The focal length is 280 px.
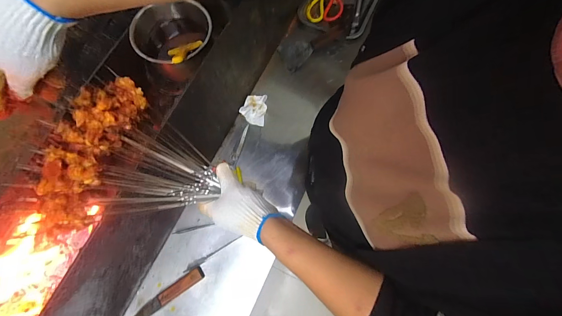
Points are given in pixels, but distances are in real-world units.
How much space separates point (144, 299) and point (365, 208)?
1.957ft

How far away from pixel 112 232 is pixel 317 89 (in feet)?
1.96

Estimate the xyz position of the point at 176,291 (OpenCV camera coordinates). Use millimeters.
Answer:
(-237, 304, 643)

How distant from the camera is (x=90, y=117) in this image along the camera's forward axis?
45.1 cm

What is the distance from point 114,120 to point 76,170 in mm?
95

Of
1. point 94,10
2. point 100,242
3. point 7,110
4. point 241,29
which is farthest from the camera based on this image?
point 241,29

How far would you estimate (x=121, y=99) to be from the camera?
1.627ft

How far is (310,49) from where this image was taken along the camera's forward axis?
808 millimetres

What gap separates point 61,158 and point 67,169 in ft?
0.07

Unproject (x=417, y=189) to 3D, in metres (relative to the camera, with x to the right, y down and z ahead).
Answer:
(0.120, 0.028, 0.249)

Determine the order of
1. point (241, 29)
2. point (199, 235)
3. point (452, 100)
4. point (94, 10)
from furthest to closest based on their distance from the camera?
1. point (199, 235)
2. point (241, 29)
3. point (452, 100)
4. point (94, 10)

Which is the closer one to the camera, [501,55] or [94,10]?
[94,10]

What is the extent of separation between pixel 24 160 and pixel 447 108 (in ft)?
3.24

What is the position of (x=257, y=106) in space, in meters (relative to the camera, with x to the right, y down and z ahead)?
(-0.064, -0.139, 0.769)

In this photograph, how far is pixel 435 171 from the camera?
229 millimetres

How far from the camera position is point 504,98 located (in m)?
0.39

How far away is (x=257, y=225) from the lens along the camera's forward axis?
1.304ft

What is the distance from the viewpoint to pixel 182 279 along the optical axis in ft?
2.14

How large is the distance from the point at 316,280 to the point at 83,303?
416 mm

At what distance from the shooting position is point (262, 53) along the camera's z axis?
0.77 metres

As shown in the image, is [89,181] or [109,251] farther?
[109,251]

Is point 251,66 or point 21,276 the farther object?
point 251,66

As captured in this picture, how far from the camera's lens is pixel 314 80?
2.625ft
